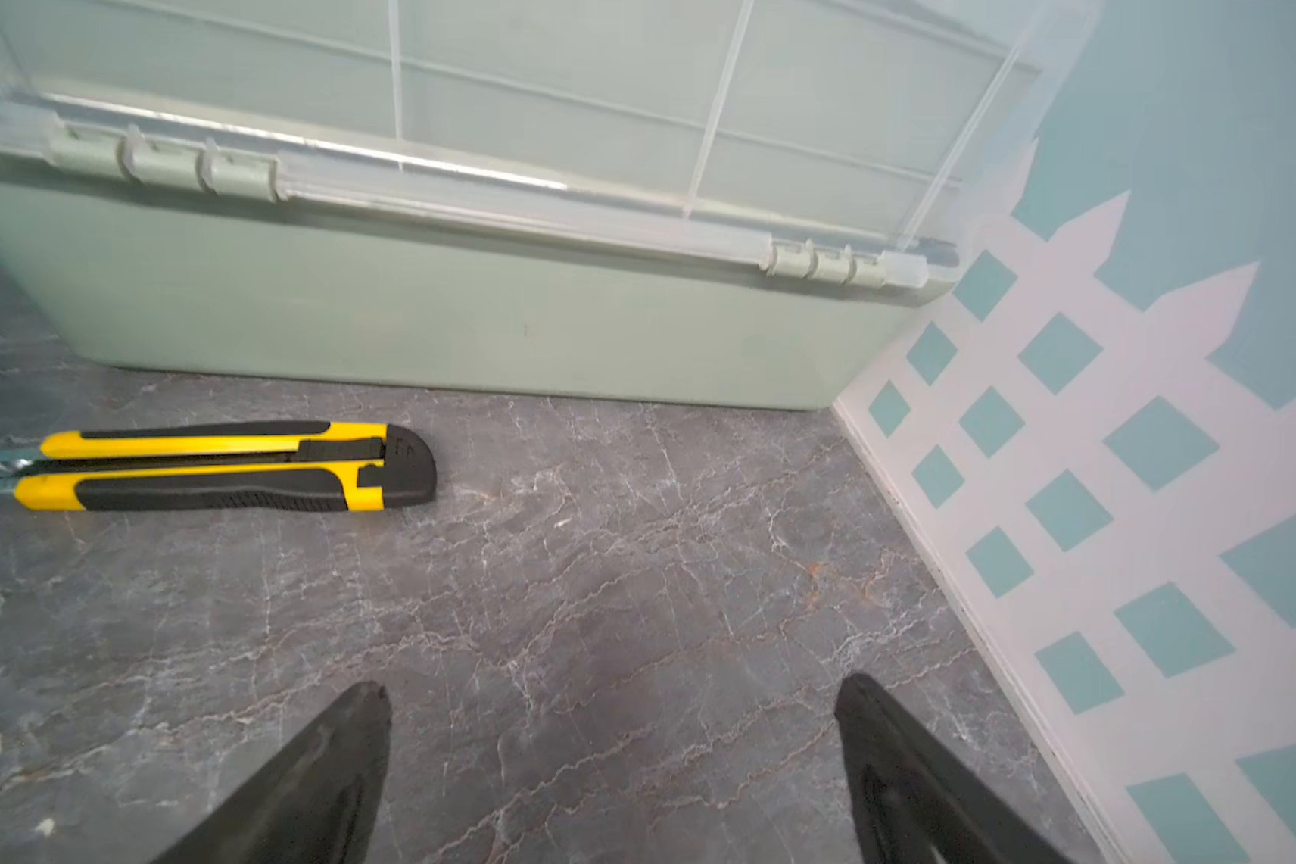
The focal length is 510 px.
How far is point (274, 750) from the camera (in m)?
0.16
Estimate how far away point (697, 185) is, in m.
0.22
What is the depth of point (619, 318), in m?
0.24
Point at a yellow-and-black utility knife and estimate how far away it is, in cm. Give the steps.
Pixel: (209, 466)
Endpoints: (197, 425), (197, 509)
Size in pixels = 509 − 425 = 84 px
True size ≈ 3.3 cm
Distance from the camera = focal length × true size / size in pixels = 510 × 3.3 / 84 = 20.0 cm
